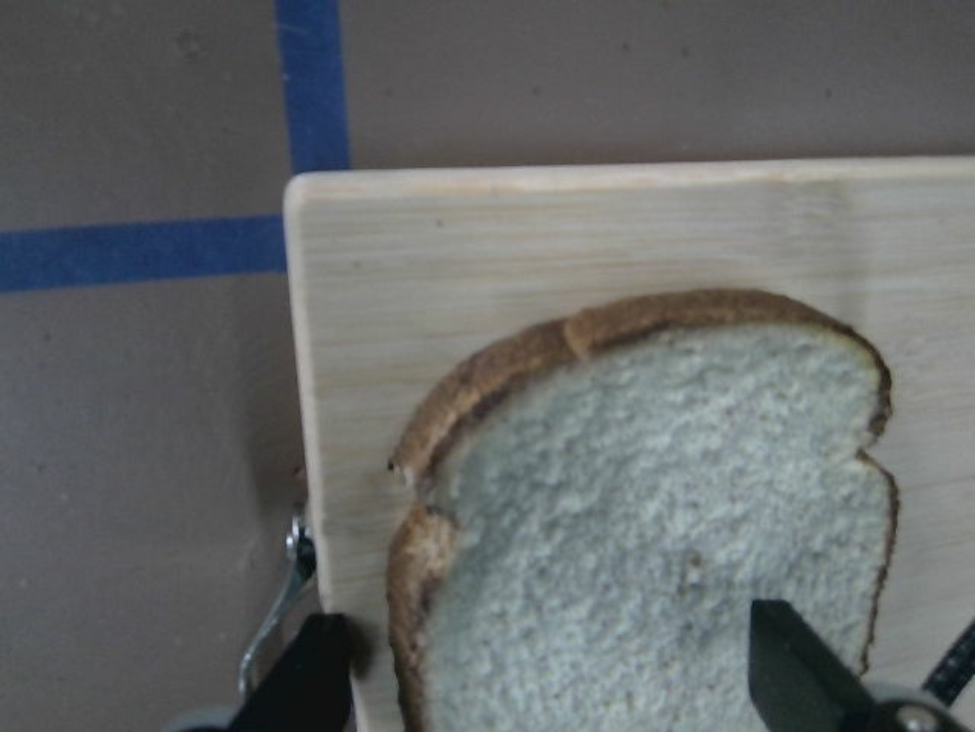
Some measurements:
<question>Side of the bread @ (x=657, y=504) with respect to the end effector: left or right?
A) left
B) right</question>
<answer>B</answer>
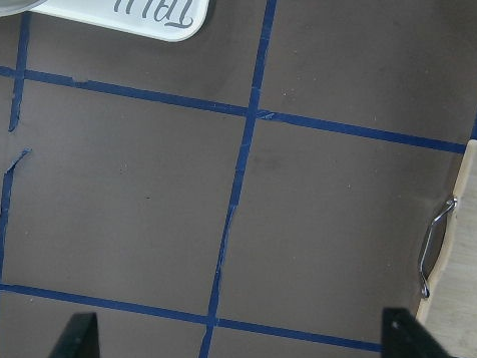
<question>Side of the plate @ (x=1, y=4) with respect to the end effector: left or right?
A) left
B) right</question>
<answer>A</answer>
